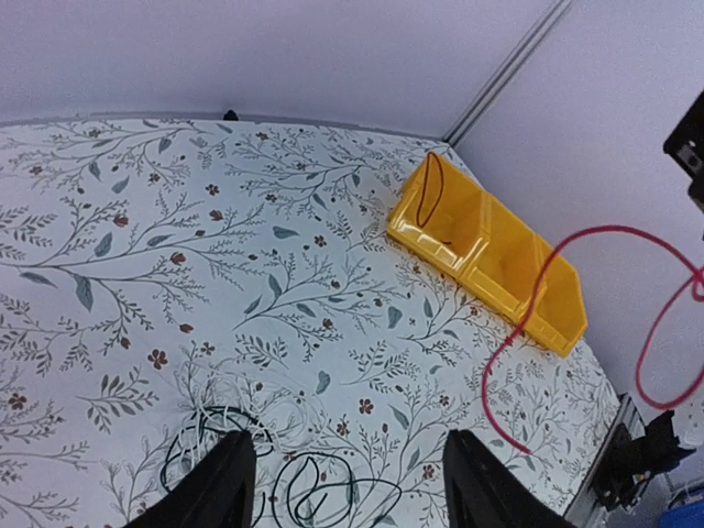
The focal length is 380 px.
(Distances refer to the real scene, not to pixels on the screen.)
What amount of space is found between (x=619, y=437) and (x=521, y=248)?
0.41 metres

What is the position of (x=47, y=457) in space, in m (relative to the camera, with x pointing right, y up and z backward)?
(-0.219, -0.144, -0.185)

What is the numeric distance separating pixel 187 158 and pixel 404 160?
0.40 m

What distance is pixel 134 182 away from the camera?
36.3 centimetres

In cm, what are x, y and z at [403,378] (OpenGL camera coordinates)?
(5.8, -12.9, -38.6)

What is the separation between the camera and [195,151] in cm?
43.5

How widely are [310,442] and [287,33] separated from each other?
0.51m

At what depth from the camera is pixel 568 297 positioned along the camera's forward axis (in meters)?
0.58

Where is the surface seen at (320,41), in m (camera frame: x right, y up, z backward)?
(-0.042, 0.328, -0.500)

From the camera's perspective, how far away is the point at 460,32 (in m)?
0.60

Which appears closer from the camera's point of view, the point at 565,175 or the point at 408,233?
the point at 408,233

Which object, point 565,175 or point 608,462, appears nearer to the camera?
point 608,462

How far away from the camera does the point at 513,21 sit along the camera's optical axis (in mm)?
615

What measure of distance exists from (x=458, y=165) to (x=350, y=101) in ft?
0.96

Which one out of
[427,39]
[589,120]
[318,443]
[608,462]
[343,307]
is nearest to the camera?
[318,443]

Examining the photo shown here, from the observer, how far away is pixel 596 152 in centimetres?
62.9

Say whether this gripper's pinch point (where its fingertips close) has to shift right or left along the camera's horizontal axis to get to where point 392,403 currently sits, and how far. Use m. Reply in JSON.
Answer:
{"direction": "right", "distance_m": 0.044}

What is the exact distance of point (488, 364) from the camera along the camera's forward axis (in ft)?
1.52

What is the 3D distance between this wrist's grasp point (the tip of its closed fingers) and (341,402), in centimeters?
25.7

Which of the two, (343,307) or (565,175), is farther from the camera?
(565,175)

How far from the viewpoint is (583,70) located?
0.61 metres

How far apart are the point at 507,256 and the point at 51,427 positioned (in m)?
0.67

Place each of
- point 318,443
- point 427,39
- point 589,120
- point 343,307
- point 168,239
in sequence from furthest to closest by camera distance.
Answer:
point 589,120 > point 427,39 > point 343,307 > point 168,239 > point 318,443

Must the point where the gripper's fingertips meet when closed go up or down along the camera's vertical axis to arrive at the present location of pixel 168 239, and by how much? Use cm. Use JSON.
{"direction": "up", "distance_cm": 7.1}

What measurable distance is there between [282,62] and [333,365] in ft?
1.42

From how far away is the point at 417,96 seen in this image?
0.71 meters

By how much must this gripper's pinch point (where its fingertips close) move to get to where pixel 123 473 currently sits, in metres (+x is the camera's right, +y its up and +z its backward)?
(-0.166, -0.106, -0.117)
